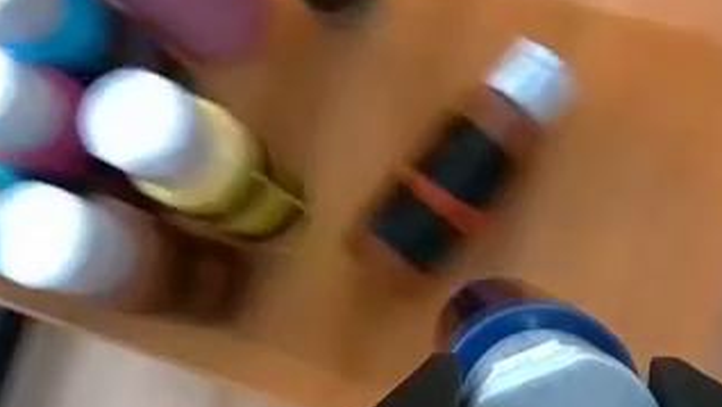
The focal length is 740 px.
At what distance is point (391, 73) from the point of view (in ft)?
0.99

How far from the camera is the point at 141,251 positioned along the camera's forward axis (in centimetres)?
22.6

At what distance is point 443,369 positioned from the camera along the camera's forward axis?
0.10 meters

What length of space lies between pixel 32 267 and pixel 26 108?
0.165ft

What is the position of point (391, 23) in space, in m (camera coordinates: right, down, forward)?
(0.014, -0.072, 0.308)

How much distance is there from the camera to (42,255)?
0.21m

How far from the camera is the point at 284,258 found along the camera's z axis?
0.30 metres

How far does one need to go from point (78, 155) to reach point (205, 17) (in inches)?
3.05

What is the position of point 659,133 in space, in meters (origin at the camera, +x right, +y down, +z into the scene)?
(0.111, -0.027, 0.265)

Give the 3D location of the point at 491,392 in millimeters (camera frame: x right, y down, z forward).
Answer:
(16, 23, 89)

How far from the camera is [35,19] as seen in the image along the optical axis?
0.24 meters

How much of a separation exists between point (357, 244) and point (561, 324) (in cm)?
17.2

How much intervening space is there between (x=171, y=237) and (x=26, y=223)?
4.5cm

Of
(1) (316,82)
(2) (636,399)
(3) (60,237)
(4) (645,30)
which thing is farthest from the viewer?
(1) (316,82)

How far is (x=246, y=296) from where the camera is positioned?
11.68 inches

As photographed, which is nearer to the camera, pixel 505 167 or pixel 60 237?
pixel 60 237

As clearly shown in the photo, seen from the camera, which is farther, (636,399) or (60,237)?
(60,237)

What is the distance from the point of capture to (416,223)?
0.25m

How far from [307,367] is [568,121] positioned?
0.447 feet

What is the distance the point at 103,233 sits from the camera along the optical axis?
212mm

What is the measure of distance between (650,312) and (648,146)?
0.205 ft

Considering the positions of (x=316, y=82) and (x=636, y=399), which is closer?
(x=636, y=399)

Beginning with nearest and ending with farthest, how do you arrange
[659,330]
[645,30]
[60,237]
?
[60,237], [659,330], [645,30]
